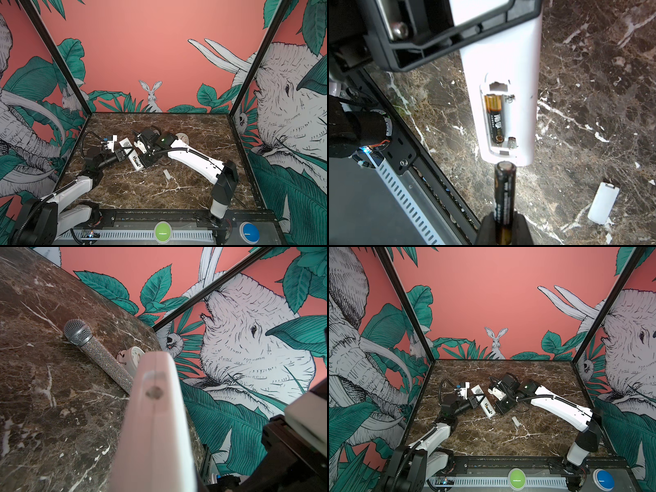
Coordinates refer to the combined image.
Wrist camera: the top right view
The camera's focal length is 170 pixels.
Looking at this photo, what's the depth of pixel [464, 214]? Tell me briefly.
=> The camera's distance to pixel [464, 214] comes out to 13.1 inches.
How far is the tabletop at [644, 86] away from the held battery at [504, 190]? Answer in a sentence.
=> A string stretched from the tabletop at [644, 86] to the held battery at [504, 190] would measure 10.2 inches.
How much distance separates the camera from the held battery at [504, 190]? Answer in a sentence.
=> Seen from the camera, the held battery at [504, 190] lies at a depth of 3.1 inches.
